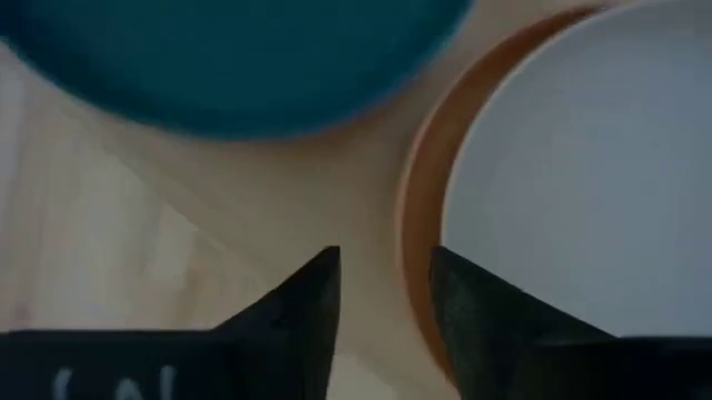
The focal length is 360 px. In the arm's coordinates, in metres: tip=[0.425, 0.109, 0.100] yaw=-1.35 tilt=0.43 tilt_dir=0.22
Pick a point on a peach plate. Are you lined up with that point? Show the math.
Peach plate: pixel (423, 222)
Going straight down, the gripper lands at: (379, 252)
Error right in the picture ≈ 0.016 m
Error up in the picture ≈ 0.014 m
Picture right, in the arm's axes = (cos(yaw), sin(yaw)) = (cos(-1.35), sin(-1.35)) = (0.219, -0.976)
Picture up, in the arm's axes = (-sin(yaw), cos(yaw)) = (0.976, 0.219)
Move = error right × picture right + error up × picture up = 0.016 × (0.219, -0.976) + 0.014 × (0.976, 0.219) = (0.017, -0.013) m
Target = tip + move = (0.425, 0.109) + (0.017, -0.013) = (0.442, 0.096) m
Distance to move = √(0.017² + (-0.013)²) = 0.021 m
Lined up (within 0.02 m)? 0.021 ≥ 0.02, so no
